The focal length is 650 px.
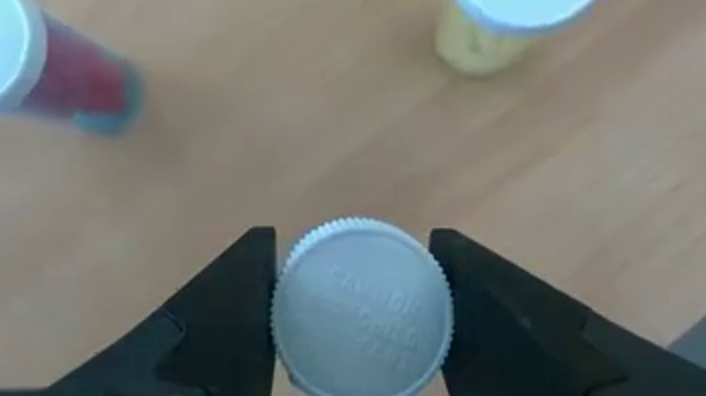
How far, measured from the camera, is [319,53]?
174 mm

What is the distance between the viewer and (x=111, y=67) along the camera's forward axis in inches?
6.30

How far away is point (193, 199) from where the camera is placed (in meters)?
0.177

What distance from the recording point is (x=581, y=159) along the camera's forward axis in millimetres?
172

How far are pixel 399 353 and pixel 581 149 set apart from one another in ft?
0.309

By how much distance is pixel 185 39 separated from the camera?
0.176 m

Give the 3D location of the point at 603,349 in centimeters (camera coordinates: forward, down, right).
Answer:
(7.0, 1.5, 2.5)

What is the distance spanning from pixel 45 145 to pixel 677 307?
0.570 feet

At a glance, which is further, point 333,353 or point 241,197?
point 241,197

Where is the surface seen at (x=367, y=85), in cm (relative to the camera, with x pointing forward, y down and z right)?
(17.4, -3.1, 0.4)

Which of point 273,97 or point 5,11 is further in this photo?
point 273,97

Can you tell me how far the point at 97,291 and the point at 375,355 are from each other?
107mm

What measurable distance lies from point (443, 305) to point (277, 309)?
25 millimetres

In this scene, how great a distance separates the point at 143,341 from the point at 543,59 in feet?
0.449

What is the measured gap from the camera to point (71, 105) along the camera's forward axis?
145mm

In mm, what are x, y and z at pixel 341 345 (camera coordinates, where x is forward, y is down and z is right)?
(102, 22, -2)

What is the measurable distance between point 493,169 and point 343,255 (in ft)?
0.267

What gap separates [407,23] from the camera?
173 mm

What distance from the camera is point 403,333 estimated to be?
0.334 feet

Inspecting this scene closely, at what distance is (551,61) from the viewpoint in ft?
0.565

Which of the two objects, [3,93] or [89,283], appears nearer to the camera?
[3,93]
